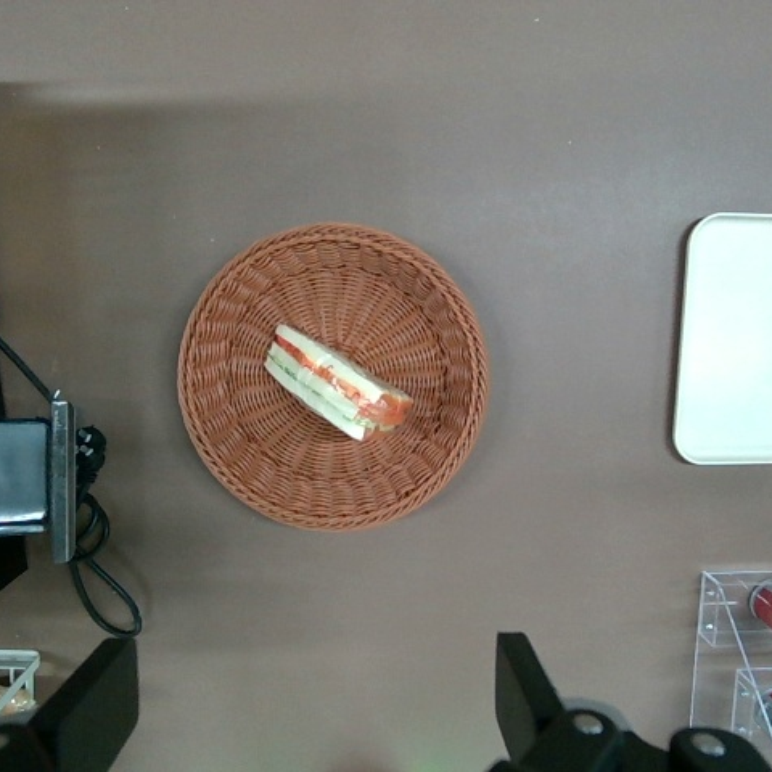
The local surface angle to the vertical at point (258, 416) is 82 degrees.
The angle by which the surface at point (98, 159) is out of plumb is 90 degrees.
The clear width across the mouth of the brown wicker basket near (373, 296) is 0.273 meters.
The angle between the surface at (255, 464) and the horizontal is 50 degrees.
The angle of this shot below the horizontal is 82 degrees.
